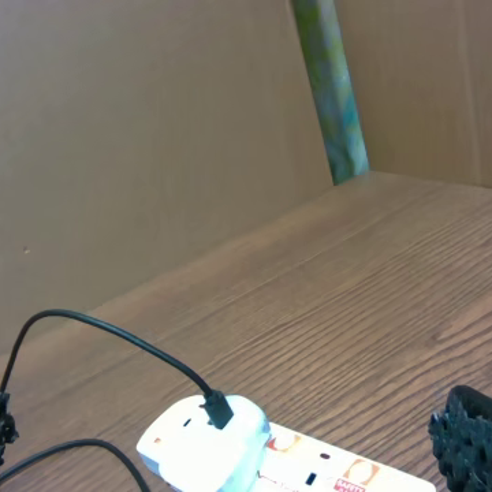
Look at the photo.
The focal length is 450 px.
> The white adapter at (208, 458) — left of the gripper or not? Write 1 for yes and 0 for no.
1
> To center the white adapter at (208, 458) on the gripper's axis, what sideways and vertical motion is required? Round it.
left: 1 cm; down: 15 cm
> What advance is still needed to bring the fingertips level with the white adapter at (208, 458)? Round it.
around 11 cm
